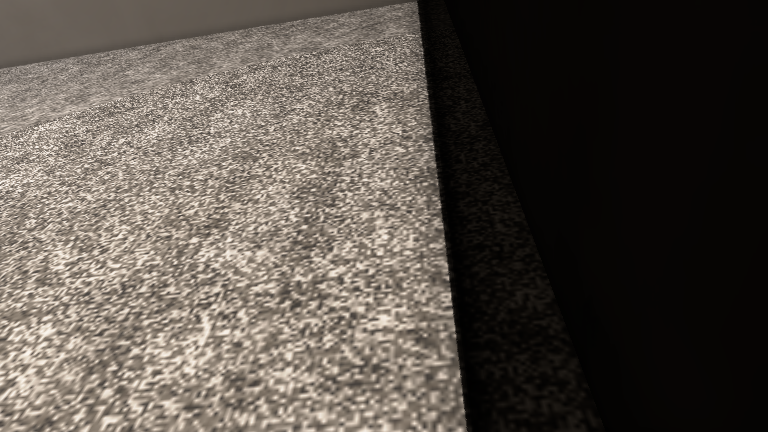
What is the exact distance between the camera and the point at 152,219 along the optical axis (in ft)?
2.536

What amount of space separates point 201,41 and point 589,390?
199.1 cm

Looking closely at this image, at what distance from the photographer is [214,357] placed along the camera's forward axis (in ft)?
1.645

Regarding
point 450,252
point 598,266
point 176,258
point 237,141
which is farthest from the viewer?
point 237,141

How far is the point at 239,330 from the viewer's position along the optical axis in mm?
529

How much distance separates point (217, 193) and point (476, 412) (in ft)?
1.857

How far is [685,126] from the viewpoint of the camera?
0.668ft

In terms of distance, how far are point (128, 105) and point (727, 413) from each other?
4.795 ft

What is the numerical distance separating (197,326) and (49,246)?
0.367 meters

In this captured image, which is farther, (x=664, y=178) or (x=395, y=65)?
(x=395, y=65)

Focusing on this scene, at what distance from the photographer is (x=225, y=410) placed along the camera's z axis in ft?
1.456

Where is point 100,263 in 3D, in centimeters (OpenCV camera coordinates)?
(-38.2, 6.4, 68.8)

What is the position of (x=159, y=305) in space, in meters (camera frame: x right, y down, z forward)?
(-0.258, 0.103, 0.587)

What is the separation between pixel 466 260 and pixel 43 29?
229.6cm

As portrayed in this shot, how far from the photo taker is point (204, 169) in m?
0.905

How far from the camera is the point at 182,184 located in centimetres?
86.5

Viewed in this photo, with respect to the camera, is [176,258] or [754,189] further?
[176,258]

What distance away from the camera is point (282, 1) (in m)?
2.014

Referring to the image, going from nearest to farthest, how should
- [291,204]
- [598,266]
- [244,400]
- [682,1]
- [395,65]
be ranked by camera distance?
[682,1], [598,266], [244,400], [291,204], [395,65]

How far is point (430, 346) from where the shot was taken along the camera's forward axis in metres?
0.469

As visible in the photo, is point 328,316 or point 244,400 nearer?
point 244,400

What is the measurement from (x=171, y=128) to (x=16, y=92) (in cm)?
100.0

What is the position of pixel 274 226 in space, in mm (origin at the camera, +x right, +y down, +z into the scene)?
(-150, 14, 698)
